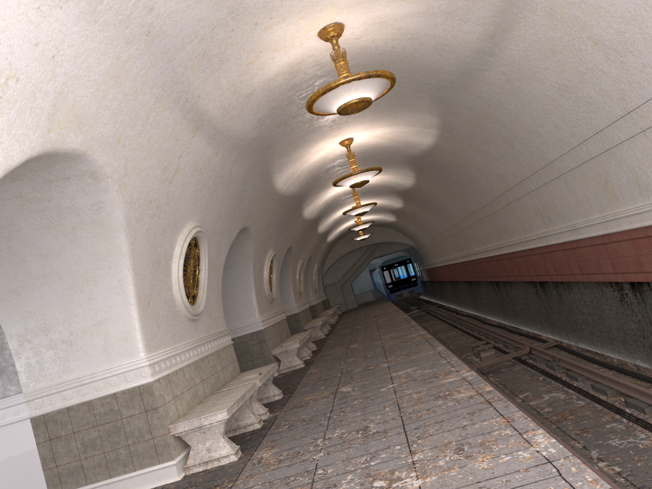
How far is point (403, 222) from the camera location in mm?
25071

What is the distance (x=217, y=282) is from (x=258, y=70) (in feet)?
11.9

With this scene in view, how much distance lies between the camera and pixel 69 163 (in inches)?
173

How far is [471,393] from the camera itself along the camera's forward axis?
5.34m

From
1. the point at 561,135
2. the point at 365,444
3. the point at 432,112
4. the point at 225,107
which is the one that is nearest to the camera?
the point at 365,444

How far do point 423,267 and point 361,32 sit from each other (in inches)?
1012

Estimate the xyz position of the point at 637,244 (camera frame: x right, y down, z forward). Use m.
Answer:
(3.81, 0.00, 6.92)

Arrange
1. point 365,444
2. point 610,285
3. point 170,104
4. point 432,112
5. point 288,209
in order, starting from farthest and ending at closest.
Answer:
point 288,209, point 432,112, point 610,285, point 170,104, point 365,444

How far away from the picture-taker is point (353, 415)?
592cm

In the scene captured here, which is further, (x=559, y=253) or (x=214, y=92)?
(x=559, y=253)

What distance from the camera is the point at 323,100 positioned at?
5.86m

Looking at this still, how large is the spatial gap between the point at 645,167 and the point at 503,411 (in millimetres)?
3410

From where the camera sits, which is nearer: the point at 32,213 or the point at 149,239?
the point at 32,213

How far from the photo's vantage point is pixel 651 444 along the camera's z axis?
19.1ft

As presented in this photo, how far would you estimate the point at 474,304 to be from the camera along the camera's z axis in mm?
19936

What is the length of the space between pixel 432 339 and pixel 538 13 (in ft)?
19.3

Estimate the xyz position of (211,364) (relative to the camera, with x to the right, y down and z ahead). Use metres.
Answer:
(-1.52, 1.59, 7.49)

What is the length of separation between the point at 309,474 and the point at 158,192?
3.18 meters

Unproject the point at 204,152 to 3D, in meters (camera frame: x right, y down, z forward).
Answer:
(-1.42, -1.08, 6.62)

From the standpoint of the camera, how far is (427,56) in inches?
281

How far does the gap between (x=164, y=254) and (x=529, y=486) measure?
4.59 m

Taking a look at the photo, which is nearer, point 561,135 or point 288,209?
point 561,135

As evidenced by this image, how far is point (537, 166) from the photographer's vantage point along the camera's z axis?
887cm
